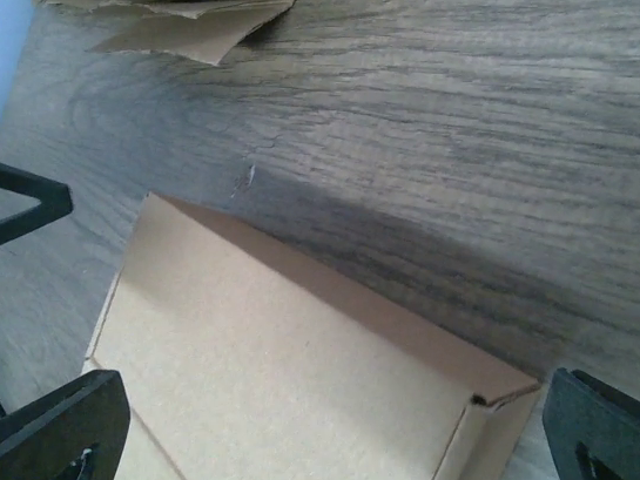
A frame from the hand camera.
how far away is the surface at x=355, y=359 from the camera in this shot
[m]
0.133 m
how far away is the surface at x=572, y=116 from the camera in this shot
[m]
0.154 m
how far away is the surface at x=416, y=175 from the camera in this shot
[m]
0.190 m
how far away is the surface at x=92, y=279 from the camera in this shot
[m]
0.352 m
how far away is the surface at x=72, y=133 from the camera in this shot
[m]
0.428 m
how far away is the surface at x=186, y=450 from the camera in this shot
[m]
0.174 m
